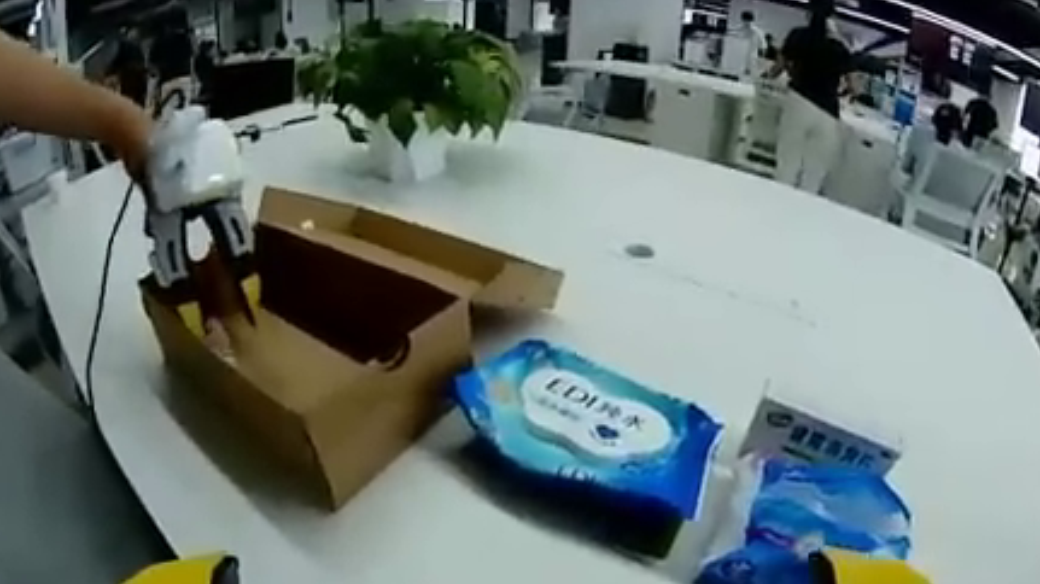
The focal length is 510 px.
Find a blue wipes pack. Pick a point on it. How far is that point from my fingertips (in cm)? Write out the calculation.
Where the fingertips would meet: at (564, 545), depth ≈ 12.8 cm
Blue wipes pack: at (558, 413), depth ≈ 33.8 cm
Forward = object depth − fingertip depth = 33.8 − 12.8 = 21.0 cm
Right of the fingertips ≈ 1.3 cm
Down from the fingertips ≈ -0.4 cm
Total distance = √(forward² + right² + down²) = √(21.0² + 1.3² + (-0.4)²) = 21.0 cm
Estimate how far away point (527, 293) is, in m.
0.438
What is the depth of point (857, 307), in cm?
56.2
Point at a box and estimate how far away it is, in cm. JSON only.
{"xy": [365, 298], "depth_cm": 42.8}
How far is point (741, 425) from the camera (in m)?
0.393
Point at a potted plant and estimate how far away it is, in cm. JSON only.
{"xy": [409, 83], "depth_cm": 71.6}
